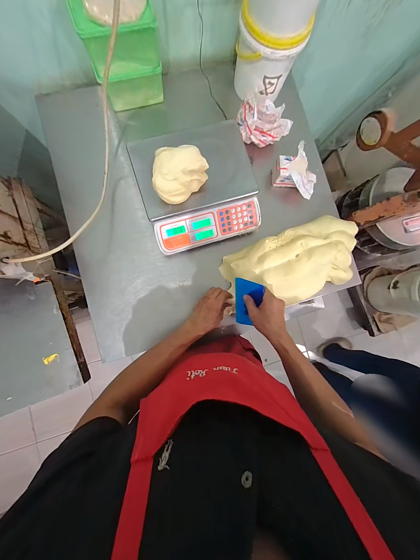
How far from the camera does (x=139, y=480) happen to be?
0.175 metres

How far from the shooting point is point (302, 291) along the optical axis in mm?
593

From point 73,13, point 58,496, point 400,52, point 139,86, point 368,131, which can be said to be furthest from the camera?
point 400,52

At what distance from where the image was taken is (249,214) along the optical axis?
58.6cm

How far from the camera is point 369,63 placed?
2.815 feet

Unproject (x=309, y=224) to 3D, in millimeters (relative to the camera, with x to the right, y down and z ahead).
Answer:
(327, -184, 628)

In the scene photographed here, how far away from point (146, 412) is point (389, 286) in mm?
1610

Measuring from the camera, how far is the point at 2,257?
481 millimetres

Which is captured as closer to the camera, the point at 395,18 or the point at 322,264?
the point at 322,264

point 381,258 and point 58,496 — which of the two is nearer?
point 58,496

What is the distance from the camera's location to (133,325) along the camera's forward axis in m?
0.591

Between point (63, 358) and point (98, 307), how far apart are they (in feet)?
0.741

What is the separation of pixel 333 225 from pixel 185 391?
643mm

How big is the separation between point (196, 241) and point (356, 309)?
148.0 centimetres

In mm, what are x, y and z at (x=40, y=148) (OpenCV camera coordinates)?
(-724, -560, 815)

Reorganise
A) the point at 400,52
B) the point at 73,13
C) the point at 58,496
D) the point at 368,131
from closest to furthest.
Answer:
the point at 58,496 → the point at 73,13 → the point at 368,131 → the point at 400,52

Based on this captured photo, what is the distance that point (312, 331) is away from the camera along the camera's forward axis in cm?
148.3

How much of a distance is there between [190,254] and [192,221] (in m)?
0.107

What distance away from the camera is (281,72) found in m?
0.586

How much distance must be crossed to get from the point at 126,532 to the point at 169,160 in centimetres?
55.9

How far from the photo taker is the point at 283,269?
22.88 inches

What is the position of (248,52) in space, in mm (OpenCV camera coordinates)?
(112, -657, 551)

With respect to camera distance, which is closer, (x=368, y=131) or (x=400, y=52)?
(x=368, y=131)
